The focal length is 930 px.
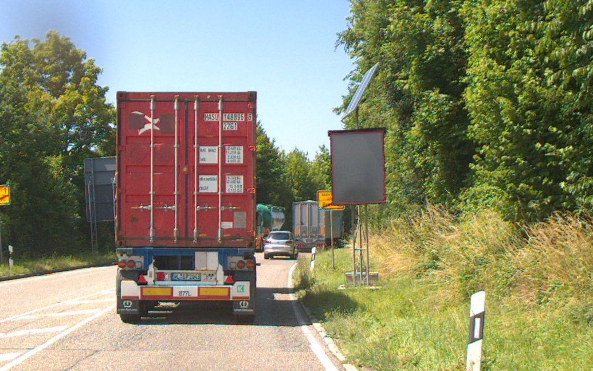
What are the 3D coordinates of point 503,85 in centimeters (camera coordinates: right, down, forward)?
(342, -157, 1578)

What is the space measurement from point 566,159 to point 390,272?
10.4m

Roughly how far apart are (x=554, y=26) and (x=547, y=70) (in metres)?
1.42

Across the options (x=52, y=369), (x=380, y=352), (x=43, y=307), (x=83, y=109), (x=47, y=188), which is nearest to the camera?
(x=52, y=369)

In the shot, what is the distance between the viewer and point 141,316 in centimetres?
1679

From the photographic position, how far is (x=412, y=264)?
21.9 meters

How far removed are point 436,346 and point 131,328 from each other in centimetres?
602

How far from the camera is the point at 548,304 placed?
13166mm

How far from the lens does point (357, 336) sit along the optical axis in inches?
519

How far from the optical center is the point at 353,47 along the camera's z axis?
3374 centimetres

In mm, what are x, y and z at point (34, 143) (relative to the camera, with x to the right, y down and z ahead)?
(-12133, -1855, 42088)

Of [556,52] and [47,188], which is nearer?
[556,52]

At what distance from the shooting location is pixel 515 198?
16.6 meters

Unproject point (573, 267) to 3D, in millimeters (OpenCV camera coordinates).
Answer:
(3683, 1052, 12672)

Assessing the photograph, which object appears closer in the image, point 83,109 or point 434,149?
point 434,149

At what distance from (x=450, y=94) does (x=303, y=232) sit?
1852 inches

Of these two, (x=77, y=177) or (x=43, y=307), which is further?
(x=77, y=177)

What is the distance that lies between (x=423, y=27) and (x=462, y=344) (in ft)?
50.7

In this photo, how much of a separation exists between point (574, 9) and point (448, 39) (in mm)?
12211

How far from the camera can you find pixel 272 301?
70.0 feet

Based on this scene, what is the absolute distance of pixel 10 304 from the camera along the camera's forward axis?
63.9ft

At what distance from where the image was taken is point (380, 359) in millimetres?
10710

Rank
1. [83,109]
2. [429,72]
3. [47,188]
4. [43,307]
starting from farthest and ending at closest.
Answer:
[83,109]
[47,188]
[429,72]
[43,307]
